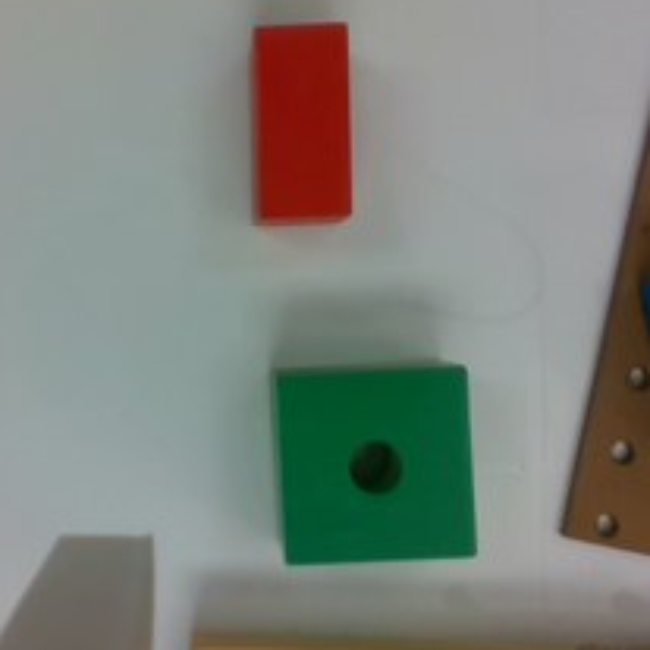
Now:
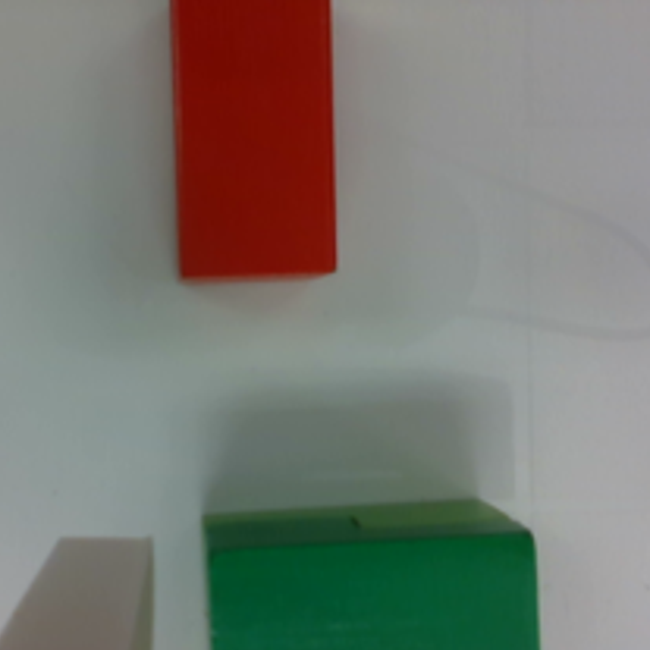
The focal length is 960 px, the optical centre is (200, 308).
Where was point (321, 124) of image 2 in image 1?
[343, 129]
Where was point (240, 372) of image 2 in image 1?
[292, 281]
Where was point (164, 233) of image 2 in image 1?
[246, 196]
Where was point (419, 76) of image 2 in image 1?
[404, 97]
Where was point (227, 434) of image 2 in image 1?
[284, 320]
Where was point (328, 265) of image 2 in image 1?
[346, 213]
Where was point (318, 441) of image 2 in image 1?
[341, 324]
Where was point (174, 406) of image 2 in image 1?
[251, 302]
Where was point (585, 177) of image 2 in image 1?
[509, 159]
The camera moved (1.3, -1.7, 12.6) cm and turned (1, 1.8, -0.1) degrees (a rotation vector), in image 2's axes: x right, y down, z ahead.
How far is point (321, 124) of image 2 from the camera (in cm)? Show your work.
In image 1: (343, 129)
Lens distortion: small
Corrected for the turn = (343, 129) rotated by (-1, -1.8, 0.1) degrees = (312, 147)
Shift in y = 147 - 124 = 23 px
Pixels from centre = 147 - 308 = -161 px
Depth = (focal length * move down - pixels from centre * move ahead) / shift = (960 * (-1.7) - (-161) * 12.6) / 23 = (-1632 - (-2028.6)) / 23 = 396.6 / 23 = 17.2 cm
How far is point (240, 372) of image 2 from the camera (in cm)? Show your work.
In image 1: (292, 281)
Lens distortion: small
Corrected for the turn = (292, 281) rotated by (-1, -1.8, 0.1) degrees = (262, 298)
Shift in y = 298 - 372 = -74 px
Pixels from centre = 298 - 308 = -10 px
Depth = (focal length * move down - pixels from centre * move ahead) / shift = (960 * (-1.7) - (-10) * 12.6) / (-74) = (-1632 - (-126)) / (-74) = -1506 / (-74) = 20.4 cm
